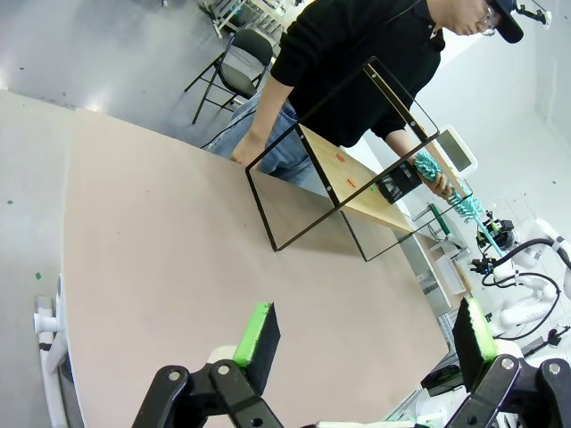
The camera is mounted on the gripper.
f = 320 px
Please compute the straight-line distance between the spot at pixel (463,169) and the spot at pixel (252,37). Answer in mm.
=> Close to 1612 mm.
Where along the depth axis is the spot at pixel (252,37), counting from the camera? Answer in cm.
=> It's 176.1 cm away.
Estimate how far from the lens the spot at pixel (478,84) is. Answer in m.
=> The depth is 2.228 m.
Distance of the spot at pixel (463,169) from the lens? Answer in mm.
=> Depth: 646 mm.
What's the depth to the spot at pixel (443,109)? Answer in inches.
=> Maybe 92.9 in.
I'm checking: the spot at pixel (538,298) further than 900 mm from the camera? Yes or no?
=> yes
